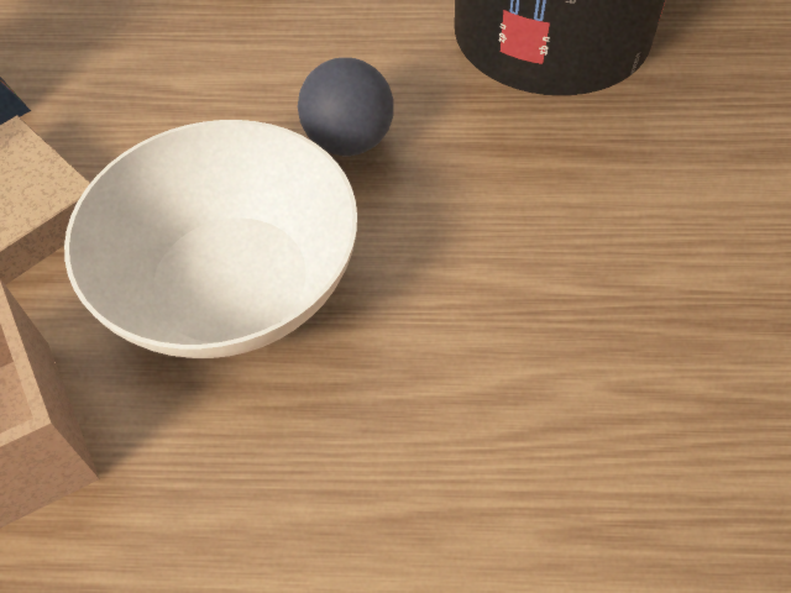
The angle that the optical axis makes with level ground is 56 degrees.
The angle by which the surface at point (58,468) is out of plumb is 0 degrees.
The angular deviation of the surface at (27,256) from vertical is 0 degrees.
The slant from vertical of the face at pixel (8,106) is 0 degrees.
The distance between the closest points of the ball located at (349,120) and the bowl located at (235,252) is 0.6 inches.
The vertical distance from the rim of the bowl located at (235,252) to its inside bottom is 1.2 inches.
